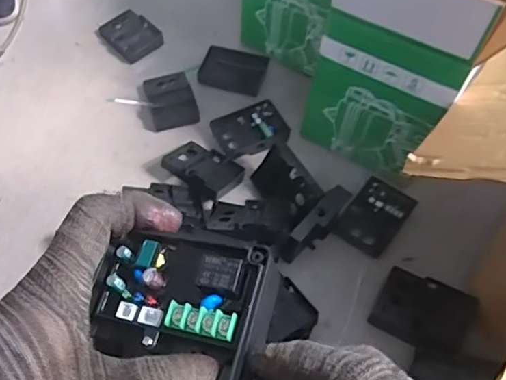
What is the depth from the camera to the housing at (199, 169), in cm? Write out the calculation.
Opposite edges: (171, 151), (236, 186)
Actual size parallel to the image plane ≈ 13.1 cm
Apparent size = √((236 - 171)² + (186 - 151)²) = 74 px
Focal length ≈ 530 px
Depth = focal length × actual size / apparent size = 530 × 13.1 / 74 = 93.8 cm
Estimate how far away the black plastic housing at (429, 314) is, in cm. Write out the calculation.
Opposite edges: (378, 293), (468, 332)
Actual size parallel to the image plane ≈ 14.6 cm
Apparent size = √((468 - 378)² + (332 - 293)²) = 98 px
Depth = focal length × actual size / apparent size = 530 × 14.6 / 98 = 79.0 cm
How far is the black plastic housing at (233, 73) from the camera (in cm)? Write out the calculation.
Opposite edges: (201, 63), (264, 77)
Actual size parallel to the image plane ≈ 13.0 cm
Apparent size = √((264 - 201)² + (77 - 63)²) = 65 px
Depth = focal length × actual size / apparent size = 530 × 13.0 / 65 = 106.0 cm
